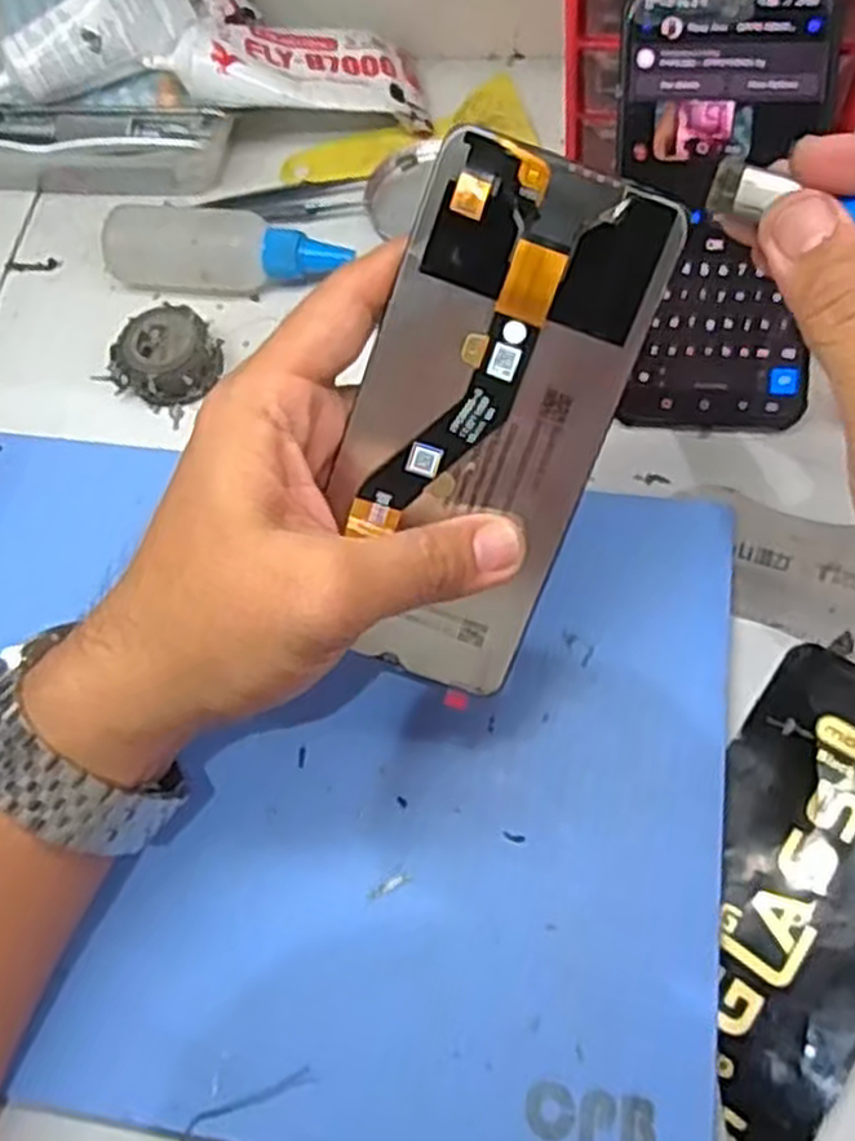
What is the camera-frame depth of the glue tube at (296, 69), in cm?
46.3
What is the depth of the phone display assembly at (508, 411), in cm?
28.2
